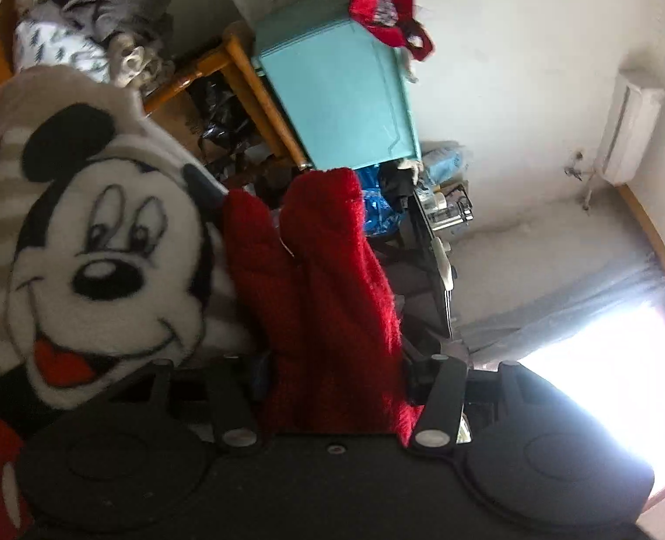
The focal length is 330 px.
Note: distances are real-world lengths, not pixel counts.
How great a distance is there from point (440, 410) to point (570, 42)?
5.957 feet

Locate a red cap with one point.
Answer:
(385, 17)

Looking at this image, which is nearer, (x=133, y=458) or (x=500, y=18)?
(x=133, y=458)

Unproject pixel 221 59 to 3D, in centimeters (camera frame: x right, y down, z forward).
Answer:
(-24.4, -45.7, 57.4)

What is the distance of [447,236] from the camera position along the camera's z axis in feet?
7.070

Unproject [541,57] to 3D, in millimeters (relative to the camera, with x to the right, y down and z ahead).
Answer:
(986, -1008, 1060)

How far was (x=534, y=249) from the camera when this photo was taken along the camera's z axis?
1.962 m

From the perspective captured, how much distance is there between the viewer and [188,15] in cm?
77.1

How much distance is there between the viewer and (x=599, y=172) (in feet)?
5.371

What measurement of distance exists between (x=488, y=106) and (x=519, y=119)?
0.231 metres

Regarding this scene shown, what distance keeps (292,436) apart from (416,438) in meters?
0.027

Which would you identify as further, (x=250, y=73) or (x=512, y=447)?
(x=250, y=73)

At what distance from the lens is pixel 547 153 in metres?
1.580

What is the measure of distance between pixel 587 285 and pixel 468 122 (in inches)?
51.74

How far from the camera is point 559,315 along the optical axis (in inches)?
62.78

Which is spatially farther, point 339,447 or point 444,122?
point 444,122

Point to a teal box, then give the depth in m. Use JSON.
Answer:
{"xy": [339, 90], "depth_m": 0.716}

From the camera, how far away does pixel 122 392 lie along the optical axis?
0.236 ft

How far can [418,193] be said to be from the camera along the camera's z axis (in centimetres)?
133.5

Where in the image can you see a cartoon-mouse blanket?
[102,265]

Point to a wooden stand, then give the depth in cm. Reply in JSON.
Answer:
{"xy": [264, 99], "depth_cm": 69.5}
